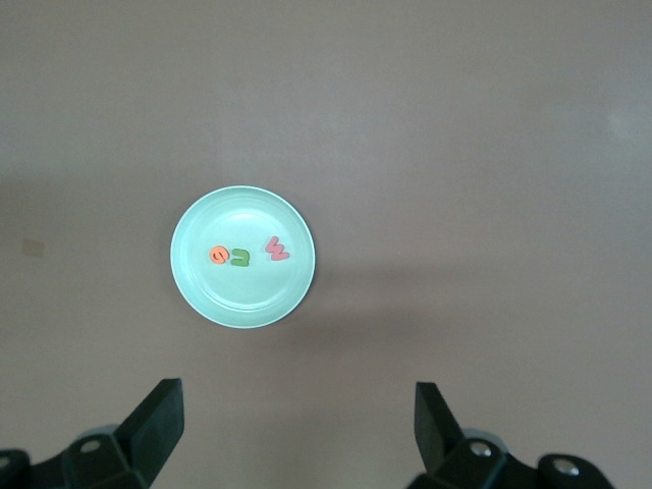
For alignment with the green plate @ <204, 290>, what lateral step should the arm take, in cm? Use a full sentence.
The arm's lateral step to align the jaws with the green plate @ <204, 290> is 16.2 cm left.
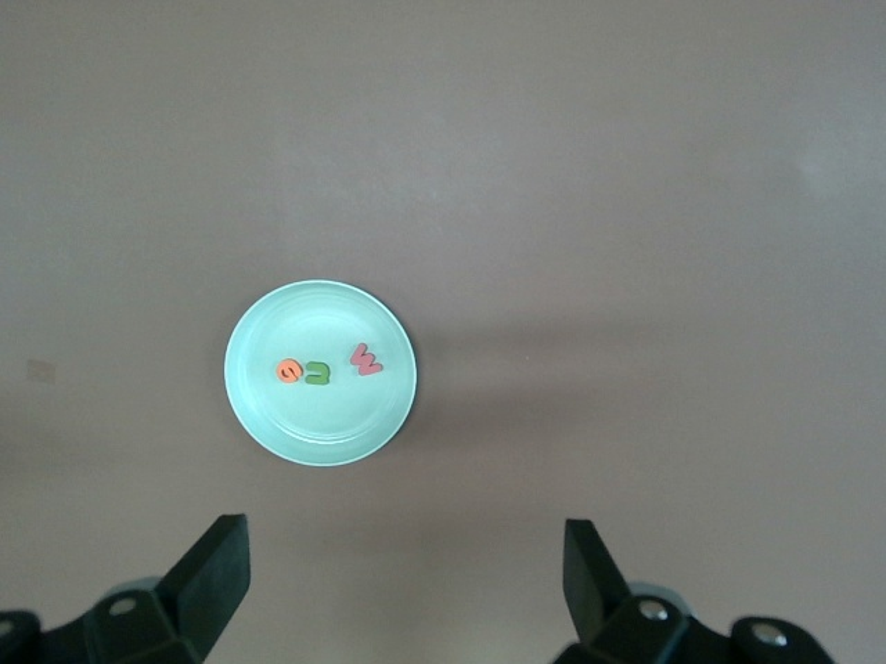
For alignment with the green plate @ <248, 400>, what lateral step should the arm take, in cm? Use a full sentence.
The arm's lateral step to align the jaws with the green plate @ <248, 400> is 19.5 cm left.
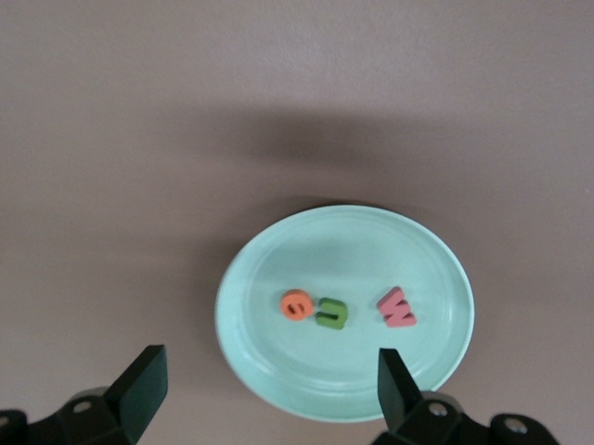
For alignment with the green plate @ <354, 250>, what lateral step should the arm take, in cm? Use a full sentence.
The arm's lateral step to align the jaws with the green plate @ <354, 250> is 5.4 cm right.
